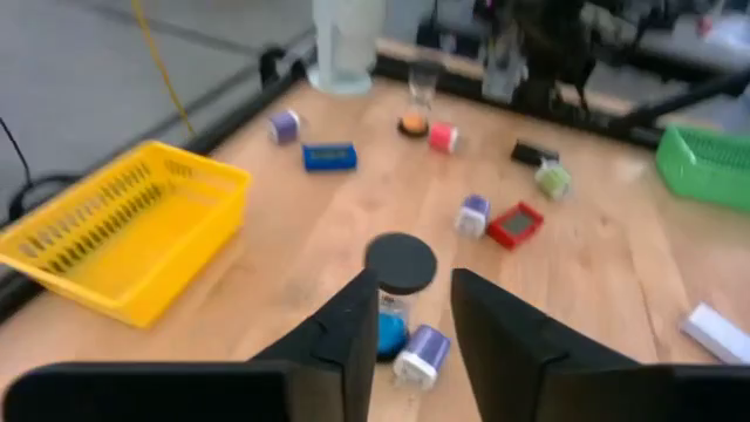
tool tip to the yellow tray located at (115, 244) along axis ... 0.202m
the yellow tray sideways correction ... 0.240m left
